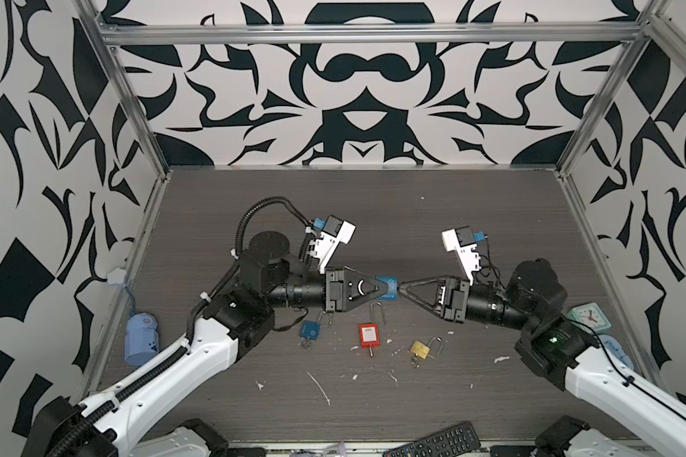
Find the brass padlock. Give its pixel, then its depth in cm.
(422, 350), 89.9 cm
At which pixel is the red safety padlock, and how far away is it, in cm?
(369, 334), 89.8 cm
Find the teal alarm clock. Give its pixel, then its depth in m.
(591, 315), 0.930 m
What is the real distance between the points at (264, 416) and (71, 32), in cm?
88.0
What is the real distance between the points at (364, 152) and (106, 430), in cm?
97.1
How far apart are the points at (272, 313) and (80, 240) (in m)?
0.57
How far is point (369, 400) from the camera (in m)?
0.84
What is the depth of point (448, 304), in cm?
63.4
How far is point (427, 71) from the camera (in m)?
1.06
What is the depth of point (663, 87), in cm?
90.9
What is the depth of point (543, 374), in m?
0.58
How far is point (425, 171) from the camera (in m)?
1.27
